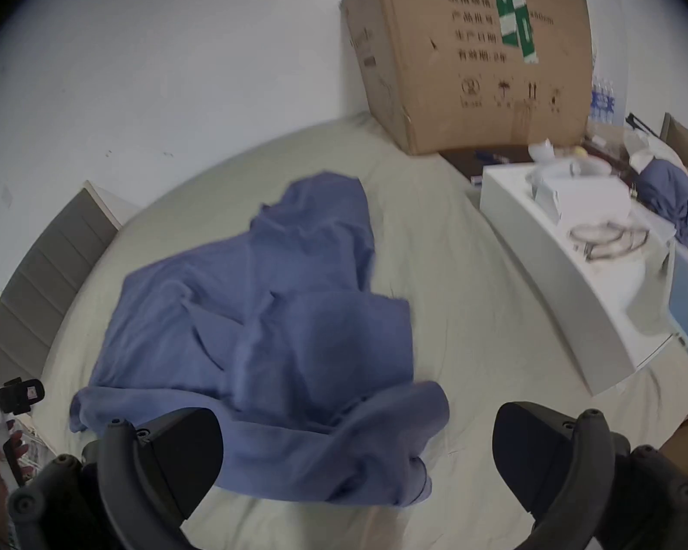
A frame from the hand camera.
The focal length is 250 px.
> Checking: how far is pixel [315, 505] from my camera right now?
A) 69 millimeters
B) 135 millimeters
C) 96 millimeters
B) 135 millimeters
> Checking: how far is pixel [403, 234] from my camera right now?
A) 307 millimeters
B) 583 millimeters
A) 307 millimeters
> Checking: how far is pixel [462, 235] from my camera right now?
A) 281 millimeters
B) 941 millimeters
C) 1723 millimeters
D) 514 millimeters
A) 281 millimeters
